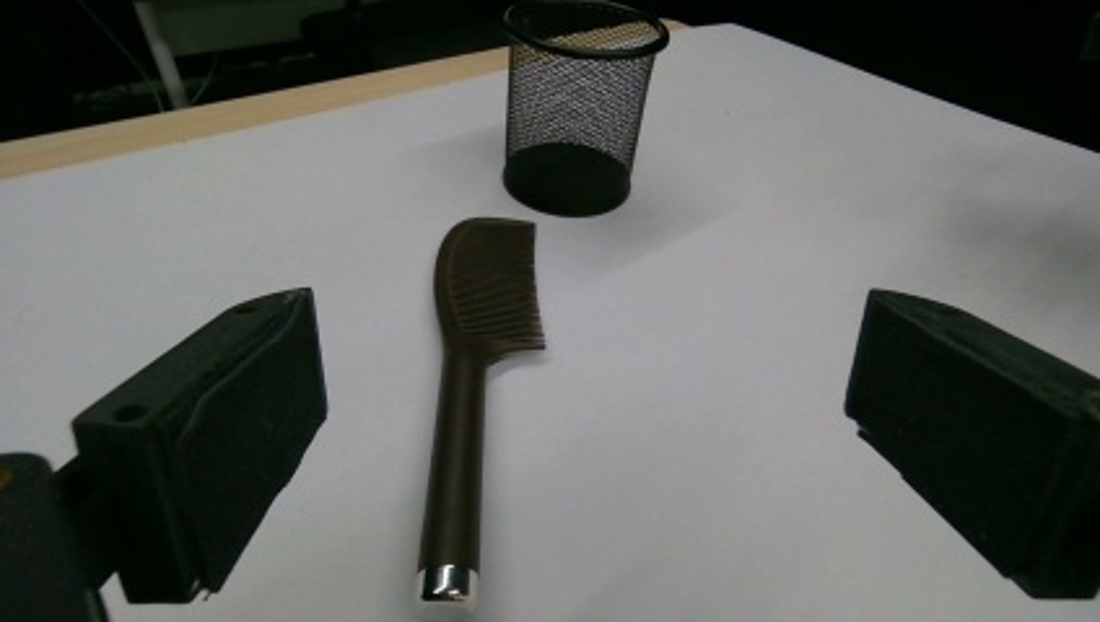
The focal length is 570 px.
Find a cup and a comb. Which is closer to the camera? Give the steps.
Cup: pixel (590, 138), depth ≈ 30.8 cm
Comb: pixel (486, 301), depth ≈ 27.1 cm
Comparison: 27.1 < 30.8
Closer: comb
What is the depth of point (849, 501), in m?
0.217
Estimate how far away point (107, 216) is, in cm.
30.3
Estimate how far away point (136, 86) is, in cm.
161.2
